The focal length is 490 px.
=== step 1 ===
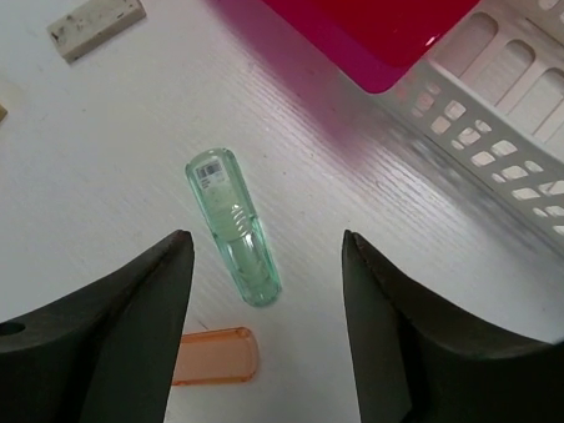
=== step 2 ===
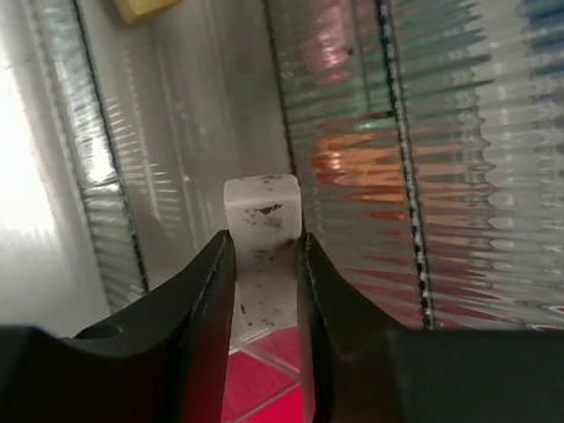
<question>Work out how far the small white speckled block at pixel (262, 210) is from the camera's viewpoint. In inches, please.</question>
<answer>5 inches</answer>
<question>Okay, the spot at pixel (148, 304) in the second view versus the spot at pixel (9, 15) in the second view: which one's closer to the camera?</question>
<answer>the spot at pixel (148, 304) in the second view</answer>
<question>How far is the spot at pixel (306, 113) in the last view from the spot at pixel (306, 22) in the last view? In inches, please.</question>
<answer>1 inch</answer>
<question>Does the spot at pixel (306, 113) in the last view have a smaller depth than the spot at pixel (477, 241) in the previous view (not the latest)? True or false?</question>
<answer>true</answer>
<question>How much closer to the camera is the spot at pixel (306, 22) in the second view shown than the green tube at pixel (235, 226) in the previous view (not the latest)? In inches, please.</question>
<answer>4 inches</answer>
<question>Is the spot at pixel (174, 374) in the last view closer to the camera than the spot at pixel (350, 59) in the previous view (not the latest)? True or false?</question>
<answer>true</answer>
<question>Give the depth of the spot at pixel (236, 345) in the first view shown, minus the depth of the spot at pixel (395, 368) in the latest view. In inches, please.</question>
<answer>9 inches</answer>
